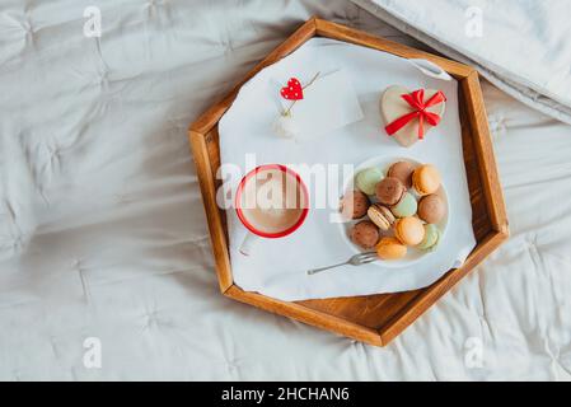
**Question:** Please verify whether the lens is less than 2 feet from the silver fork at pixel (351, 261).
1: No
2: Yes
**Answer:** 1: No

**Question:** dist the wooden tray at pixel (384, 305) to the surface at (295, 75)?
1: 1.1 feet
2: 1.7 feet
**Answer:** 1: 1.1 feet

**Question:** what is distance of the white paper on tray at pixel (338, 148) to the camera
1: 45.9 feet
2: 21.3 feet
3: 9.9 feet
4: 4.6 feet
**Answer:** 4: 4.6 feet

